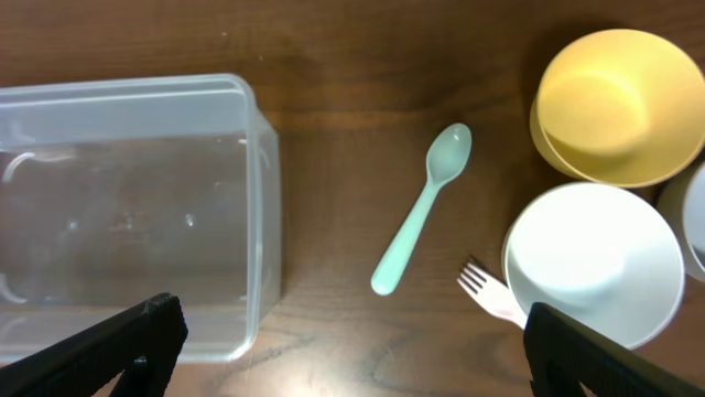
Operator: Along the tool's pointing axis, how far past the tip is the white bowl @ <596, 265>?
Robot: 17.4cm.
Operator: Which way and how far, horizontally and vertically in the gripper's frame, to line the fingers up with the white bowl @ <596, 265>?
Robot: Right: 20.4cm; down: 10.2cm.
